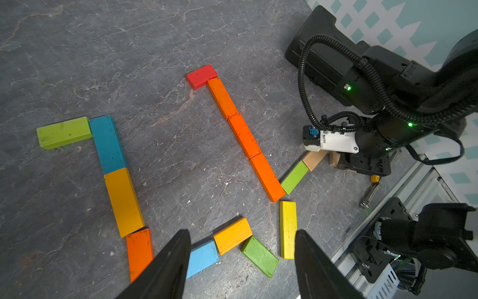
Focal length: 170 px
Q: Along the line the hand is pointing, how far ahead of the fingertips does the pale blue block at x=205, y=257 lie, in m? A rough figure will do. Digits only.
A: 0.09
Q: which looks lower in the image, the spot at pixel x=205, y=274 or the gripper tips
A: the spot at pixel x=205, y=274
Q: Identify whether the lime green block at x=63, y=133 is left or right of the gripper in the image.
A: left
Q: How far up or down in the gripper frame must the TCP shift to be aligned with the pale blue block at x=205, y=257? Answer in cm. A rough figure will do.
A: 17 down
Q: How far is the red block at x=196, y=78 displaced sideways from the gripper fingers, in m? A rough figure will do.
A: 0.09 left
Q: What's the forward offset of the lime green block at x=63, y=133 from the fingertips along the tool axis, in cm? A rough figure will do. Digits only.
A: 17
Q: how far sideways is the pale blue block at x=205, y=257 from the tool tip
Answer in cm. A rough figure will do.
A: 5 left
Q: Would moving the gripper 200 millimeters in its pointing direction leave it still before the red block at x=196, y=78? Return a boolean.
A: true
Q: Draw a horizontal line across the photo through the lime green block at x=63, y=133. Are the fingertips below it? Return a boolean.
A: true
